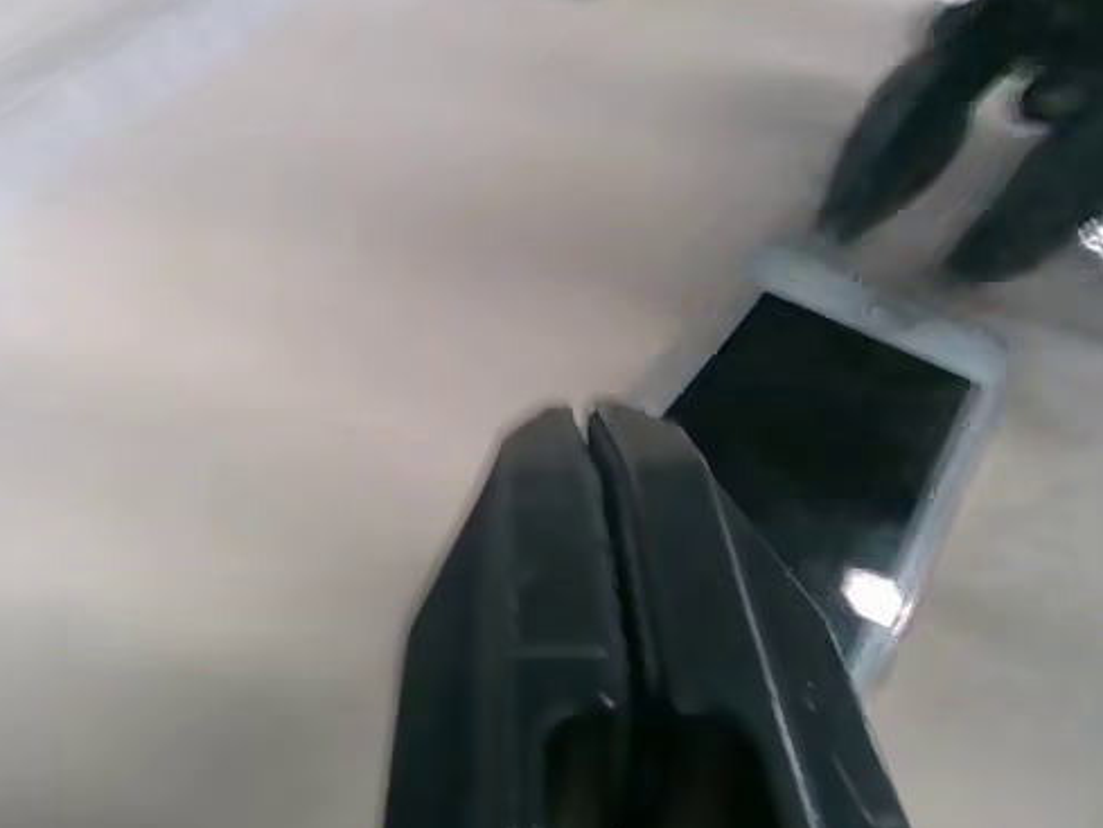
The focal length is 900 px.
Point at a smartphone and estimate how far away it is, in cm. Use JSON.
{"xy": [840, 407], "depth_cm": 17.5}
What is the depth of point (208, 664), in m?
0.132
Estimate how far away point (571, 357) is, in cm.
18.4
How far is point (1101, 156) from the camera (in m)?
0.181
